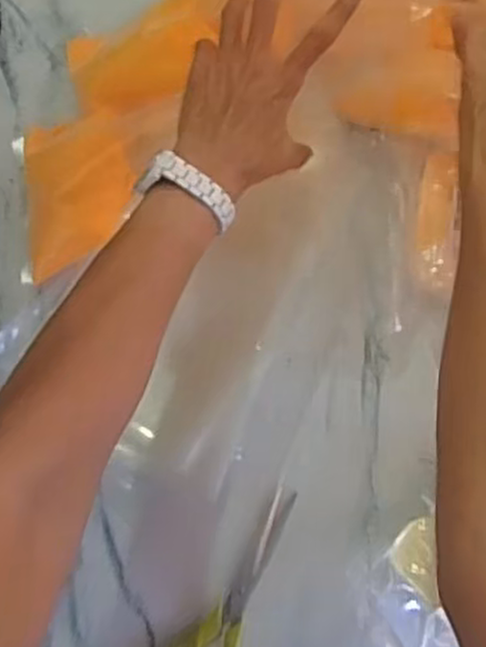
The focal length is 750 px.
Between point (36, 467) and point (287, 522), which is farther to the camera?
point (287, 522)

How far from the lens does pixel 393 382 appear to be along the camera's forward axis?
59.0cm

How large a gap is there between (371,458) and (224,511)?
0.121m

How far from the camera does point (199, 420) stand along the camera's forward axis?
0.595 m

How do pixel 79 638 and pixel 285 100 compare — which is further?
pixel 79 638

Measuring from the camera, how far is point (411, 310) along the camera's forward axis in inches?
22.94

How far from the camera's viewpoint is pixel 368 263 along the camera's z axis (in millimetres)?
585

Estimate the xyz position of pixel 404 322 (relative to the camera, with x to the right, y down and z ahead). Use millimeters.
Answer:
(128, -2, 585)

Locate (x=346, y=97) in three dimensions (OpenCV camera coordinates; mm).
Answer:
(79, -172, 549)

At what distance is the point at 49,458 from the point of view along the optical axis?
1.090 feet

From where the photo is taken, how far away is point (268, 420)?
0.599 m

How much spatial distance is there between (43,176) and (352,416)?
30.4 centimetres

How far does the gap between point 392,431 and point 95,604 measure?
0.259 meters

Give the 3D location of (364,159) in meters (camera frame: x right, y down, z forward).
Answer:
(0.095, -0.128, 0.565)

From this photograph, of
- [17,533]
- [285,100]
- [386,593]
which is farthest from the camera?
[386,593]

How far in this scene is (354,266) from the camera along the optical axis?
1.928 ft

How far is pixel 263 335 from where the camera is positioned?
598 mm

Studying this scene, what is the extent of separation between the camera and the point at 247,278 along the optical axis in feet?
1.938

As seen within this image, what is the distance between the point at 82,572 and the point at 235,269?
0.843ft

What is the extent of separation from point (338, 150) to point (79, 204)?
0.203m

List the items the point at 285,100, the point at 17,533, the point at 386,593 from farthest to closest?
1. the point at 386,593
2. the point at 285,100
3. the point at 17,533

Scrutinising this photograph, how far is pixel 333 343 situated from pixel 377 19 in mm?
251

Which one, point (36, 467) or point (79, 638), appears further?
point (79, 638)
